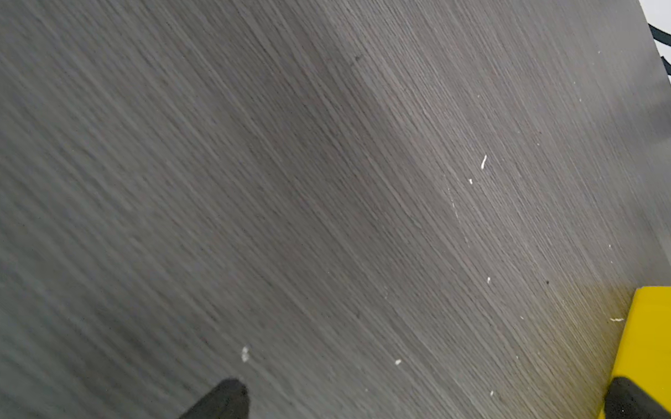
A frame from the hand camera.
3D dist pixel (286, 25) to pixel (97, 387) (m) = 0.140
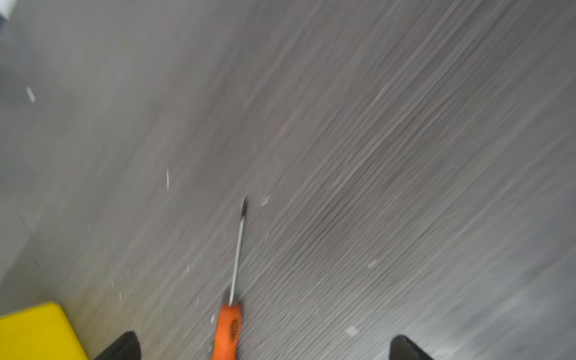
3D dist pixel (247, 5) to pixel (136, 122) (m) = 0.131
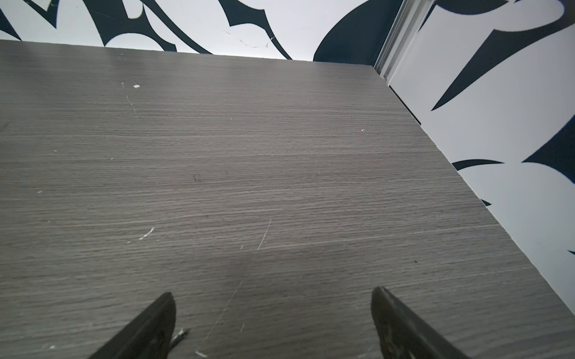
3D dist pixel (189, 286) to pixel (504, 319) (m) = 0.237
